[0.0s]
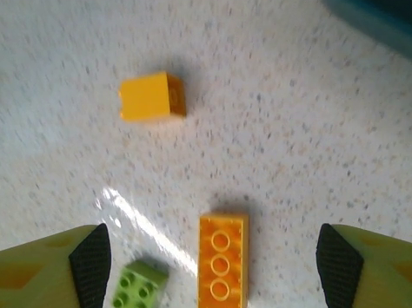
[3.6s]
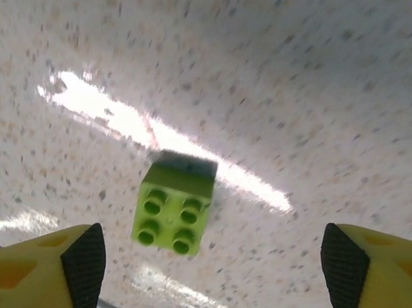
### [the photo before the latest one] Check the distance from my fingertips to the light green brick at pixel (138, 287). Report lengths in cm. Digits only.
18.3

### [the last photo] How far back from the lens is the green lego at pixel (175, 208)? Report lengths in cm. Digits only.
14.8

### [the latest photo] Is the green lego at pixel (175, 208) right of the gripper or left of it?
left

